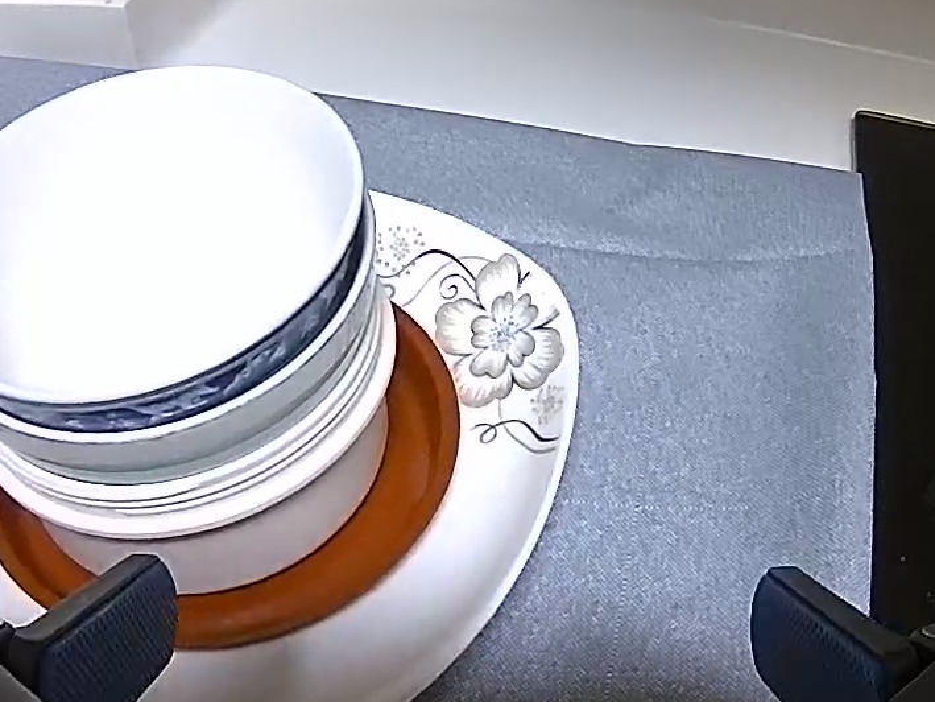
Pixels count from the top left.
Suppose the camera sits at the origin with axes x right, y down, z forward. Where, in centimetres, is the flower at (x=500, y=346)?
(1.1, 0.0, 30.5)
